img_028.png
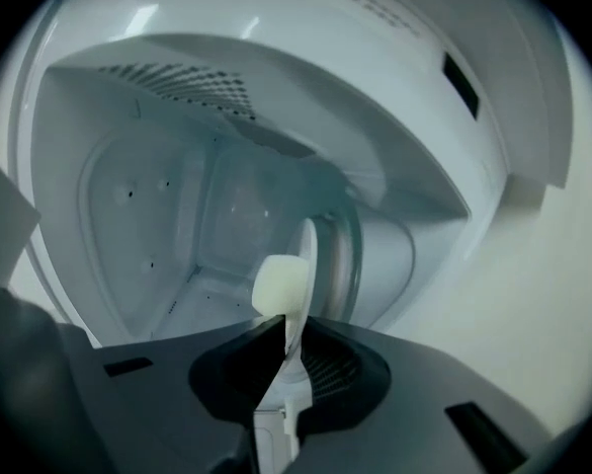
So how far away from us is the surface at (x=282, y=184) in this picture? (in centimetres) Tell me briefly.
It's about 26.1 cm away.
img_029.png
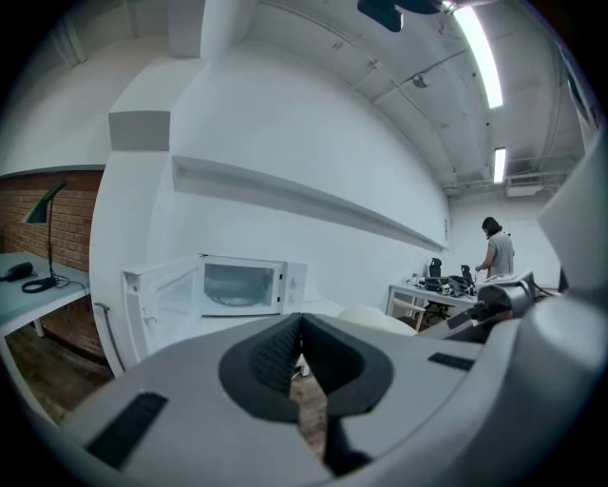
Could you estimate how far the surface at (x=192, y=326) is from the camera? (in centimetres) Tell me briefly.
Roughly 34.4 cm from the viewpoint.
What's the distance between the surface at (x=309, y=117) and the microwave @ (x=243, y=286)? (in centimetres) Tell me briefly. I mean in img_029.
~128.8 cm
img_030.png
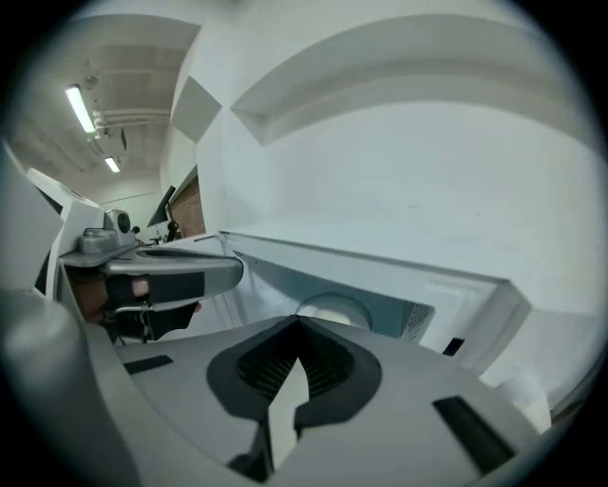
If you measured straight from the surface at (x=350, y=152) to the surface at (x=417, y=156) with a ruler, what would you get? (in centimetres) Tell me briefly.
I get 19.0 cm.
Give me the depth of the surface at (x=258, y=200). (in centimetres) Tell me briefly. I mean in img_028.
Depth: 27.2 cm.
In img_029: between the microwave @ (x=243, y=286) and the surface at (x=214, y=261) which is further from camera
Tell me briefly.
The microwave @ (x=243, y=286) is the more distant one.
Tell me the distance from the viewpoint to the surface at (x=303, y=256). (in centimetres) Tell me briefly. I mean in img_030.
14.0 cm from the camera.
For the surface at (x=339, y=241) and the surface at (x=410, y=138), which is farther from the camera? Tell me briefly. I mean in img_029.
The surface at (x=410, y=138) is the more distant one.
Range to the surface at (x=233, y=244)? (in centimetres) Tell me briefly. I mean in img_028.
The camera is 29.5 cm from the surface at (x=233, y=244).
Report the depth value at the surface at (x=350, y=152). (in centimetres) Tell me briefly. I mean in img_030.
38.0 cm from the camera.
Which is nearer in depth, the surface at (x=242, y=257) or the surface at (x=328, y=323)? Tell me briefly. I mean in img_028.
the surface at (x=328, y=323)
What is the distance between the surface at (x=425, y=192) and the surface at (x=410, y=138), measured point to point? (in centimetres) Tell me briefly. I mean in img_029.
Approximately 99.1 cm.
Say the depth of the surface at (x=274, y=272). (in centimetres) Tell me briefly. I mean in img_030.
Looks like 34.8 cm.
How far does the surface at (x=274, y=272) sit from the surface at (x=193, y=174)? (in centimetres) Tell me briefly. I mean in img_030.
Somewhere around 131.5 cm.
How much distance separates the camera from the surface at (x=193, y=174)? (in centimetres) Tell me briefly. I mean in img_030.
Its depth is about 101.2 cm.
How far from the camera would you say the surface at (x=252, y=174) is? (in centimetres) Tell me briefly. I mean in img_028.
Somewhere near 25.5 cm.
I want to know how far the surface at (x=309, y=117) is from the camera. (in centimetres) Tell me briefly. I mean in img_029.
About 89.7 cm from the camera.
